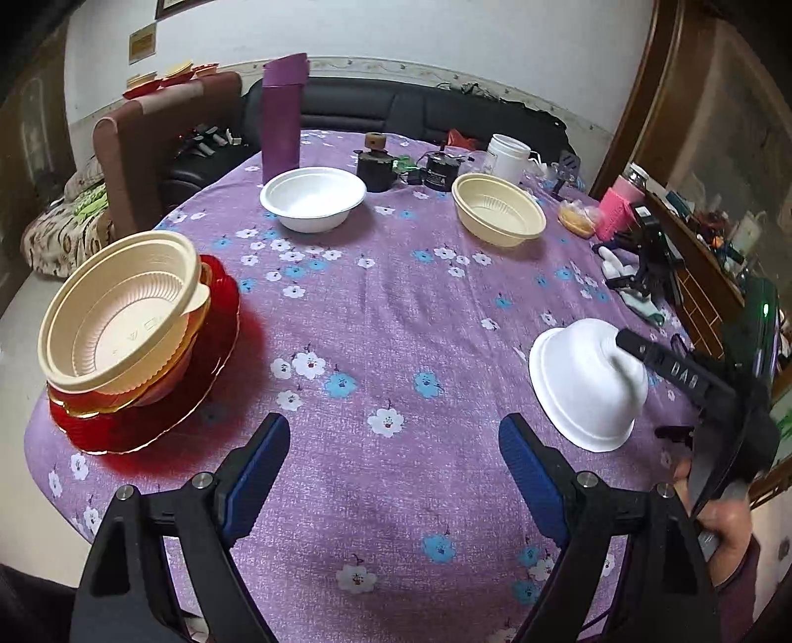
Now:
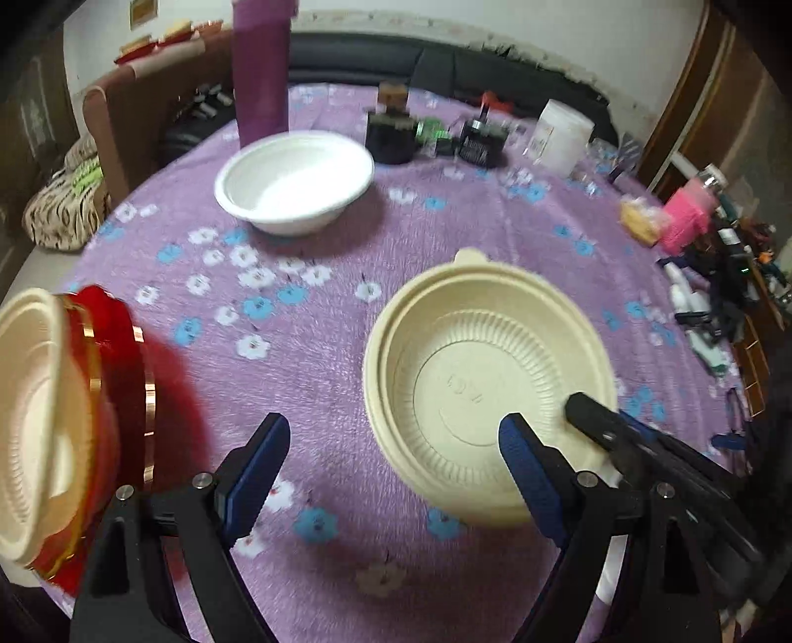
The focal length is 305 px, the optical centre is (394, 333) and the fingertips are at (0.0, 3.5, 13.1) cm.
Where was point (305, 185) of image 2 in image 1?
[317, 201]
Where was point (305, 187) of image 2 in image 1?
[318, 202]
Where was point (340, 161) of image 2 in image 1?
[342, 184]
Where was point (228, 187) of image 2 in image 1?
[269, 198]
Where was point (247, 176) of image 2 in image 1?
[280, 191]
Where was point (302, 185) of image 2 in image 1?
[315, 201]
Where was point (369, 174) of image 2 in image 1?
[364, 192]
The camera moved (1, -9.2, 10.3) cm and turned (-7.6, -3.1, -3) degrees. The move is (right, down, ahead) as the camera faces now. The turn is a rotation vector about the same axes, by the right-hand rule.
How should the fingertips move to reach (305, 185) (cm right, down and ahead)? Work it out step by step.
Match in image 1: (317, 201)
Lens distortion: significant, but it mostly cancels in the depth
With the camera's turn undone = (317, 201) rotated by (7.6, 3.1, 3) degrees = (338, 148)
Parallax in y = 148 - 185 = -37 px
Pixels from centre = 148 - 333 = -185 px
Depth = (focal length · move down - pixels from centre · move ahead) / parallax = (305 · (-9.2) - (-185) · 10.3) / (-37) = (-2806 - (-1905.5)) / (-37) = -900.5 / (-37) = 24.3 cm
Right of the camera ≈ -8.1 cm
Down from the camera ≈ -13.4 cm
Offset = (right, down, depth) - fingertips = (-8.1, -13.4, 24.3) - (0.0, 3.5, 13.1) = (-8.1, -16.9, 11.2) cm
Is that point where the fingertips would close? no
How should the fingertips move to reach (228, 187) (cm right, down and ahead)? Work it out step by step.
Match in image 1: (269, 198)
Lens distortion: too large to triangulate
Depth by eye ≈ 20.2 cm
Right of the camera ≈ -13.7 cm
Down from the camera ≈ -12.0 cm
Offset = (right, down, depth) - fingertips = (-13.7, -12.0, 20.2) - (0.0, 3.5, 13.1) = (-13.7, -15.5, 7.1) cm
Is that point where the fingertips would close? no
